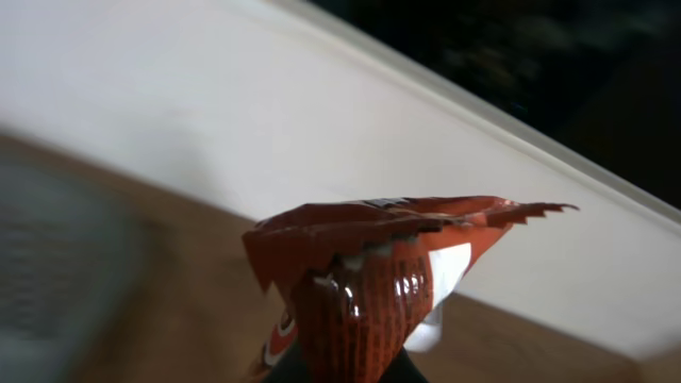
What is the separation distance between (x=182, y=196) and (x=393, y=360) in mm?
628

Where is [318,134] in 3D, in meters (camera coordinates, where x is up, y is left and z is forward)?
(0.088, 0.037, 0.526)

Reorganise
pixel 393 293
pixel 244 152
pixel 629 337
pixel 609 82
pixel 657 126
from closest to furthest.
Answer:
pixel 393 293 → pixel 244 152 → pixel 609 82 → pixel 657 126 → pixel 629 337

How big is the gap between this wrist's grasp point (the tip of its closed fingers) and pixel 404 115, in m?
0.438

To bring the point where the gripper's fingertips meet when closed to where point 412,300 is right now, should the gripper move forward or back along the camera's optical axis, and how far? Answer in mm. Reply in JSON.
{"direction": "back", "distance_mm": 28}

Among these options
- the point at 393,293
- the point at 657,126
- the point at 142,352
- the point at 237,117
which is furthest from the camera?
the point at 657,126

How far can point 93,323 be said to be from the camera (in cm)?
43.2

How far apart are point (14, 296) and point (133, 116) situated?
27.8 centimetres

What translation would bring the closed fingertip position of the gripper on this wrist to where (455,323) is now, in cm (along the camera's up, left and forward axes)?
(-24.2, -23.7, 62.4)

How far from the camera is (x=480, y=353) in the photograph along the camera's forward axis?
0.696m

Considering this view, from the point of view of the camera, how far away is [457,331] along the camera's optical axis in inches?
27.81

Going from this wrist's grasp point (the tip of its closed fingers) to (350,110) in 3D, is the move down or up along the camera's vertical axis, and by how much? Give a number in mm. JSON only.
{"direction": "up", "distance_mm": 152}

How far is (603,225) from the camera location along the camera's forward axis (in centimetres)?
61.8

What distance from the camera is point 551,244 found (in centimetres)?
65.4

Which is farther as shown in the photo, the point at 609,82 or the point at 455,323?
the point at 455,323

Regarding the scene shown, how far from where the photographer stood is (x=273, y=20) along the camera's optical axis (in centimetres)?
42.7

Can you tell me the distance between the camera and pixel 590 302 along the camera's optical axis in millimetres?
772

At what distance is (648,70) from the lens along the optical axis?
0.582 m

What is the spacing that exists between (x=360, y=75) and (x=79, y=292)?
0.469 meters

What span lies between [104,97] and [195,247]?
0.863 ft

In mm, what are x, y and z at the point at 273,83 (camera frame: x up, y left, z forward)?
(151, 95, 478)

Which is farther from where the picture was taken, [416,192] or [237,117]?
[416,192]

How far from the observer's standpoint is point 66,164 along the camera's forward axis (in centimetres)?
55.3

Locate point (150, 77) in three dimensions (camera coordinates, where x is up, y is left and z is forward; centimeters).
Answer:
(16.2, 27.1, 48.3)

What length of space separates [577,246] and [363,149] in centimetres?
46.6

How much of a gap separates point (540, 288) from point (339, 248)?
0.831m
